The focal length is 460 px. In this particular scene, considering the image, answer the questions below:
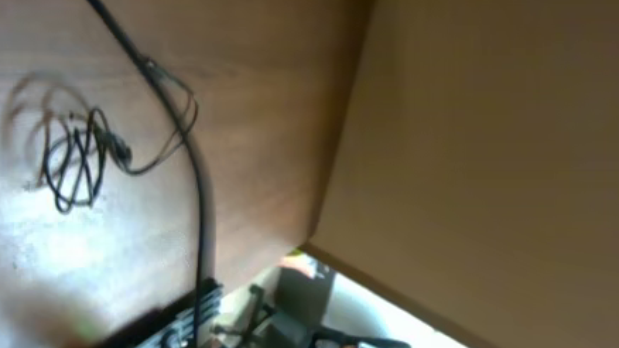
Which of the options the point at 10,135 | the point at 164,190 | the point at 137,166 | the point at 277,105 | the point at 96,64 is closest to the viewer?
the point at 10,135

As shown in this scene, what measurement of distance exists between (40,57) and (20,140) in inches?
2.64

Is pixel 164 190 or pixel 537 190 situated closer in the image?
pixel 164 190

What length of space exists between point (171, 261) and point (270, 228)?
245 millimetres

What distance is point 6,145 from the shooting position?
342 millimetres

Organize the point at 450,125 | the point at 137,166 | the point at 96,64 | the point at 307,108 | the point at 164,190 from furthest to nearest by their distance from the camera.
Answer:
the point at 450,125, the point at 307,108, the point at 164,190, the point at 137,166, the point at 96,64

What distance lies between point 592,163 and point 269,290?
2458 millimetres

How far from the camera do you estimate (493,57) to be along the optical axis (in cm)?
75.8

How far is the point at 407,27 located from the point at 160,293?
595mm

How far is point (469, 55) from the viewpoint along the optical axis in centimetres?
77.5

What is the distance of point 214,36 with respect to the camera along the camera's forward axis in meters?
0.505

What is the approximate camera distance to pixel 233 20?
0.523m

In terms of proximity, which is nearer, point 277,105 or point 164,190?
point 164,190

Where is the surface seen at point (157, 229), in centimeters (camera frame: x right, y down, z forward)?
(-18.1, 6.7, 53.5)

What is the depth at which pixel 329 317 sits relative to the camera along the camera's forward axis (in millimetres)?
2764

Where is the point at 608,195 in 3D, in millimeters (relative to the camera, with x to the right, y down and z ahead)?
(447, 34, 706)

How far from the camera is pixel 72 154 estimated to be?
1.302 feet

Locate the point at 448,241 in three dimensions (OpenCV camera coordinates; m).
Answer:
(0.254, 0.124, 0.847)

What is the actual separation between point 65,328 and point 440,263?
64.5cm

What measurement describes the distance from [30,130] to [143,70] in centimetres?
12.0

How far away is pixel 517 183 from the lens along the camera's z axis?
76.8 cm

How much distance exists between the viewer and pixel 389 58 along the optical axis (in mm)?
843

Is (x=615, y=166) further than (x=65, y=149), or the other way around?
(x=615, y=166)
